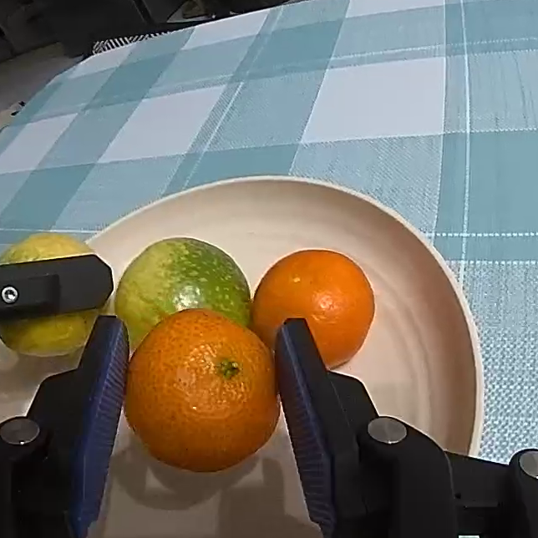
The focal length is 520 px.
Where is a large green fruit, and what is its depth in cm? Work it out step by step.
Pixel: (174, 276)
Endpoints: (115, 299), (244, 276)
Size in pixels = sqrt((244 - 115)^2 + (299 - 276)^2) = 131 px
Actual size: about 4.4 cm
Distance = focal length * actual size / size in pixels = 520 * 4.4 / 131 = 17.5 cm
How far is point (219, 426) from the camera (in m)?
0.098
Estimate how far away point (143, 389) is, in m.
0.103
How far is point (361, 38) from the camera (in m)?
0.318
